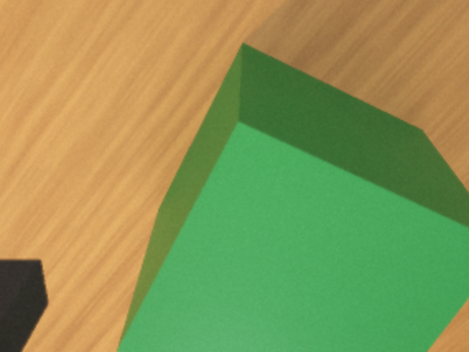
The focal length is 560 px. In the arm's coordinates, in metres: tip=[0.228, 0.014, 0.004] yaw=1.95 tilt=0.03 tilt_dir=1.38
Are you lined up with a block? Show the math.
Block: at (305, 250)
Going straight down, the gripper lands at: (353, 224)
Error right in the picture ≈ -0.009 m
Error up in the picture ≈ -0.006 m
Picture right, in the arm's axes = (cos(yaw), sin(yaw)) = (cos(1.95), sin(1.95)) = (-0.370, 0.929)
Picture up, in the arm's axes = (-sin(yaw), cos(yaw)) = (-0.929, -0.370)
Move = error right × picture right + error up × picture up = -0.009 × (-0.370, 0.929) + (-0.006) × (-0.929, -0.370) = (0.009, -0.006) m
Goal = tip + move = (0.228, 0.014) + (0.009, -0.006) = (0.237, 0.008) m
Length of the move = √(0.009² + (-0.006)²) = 0.011 m
Lined up (within 0.02 m)? 0.011 < 0.02, so yes
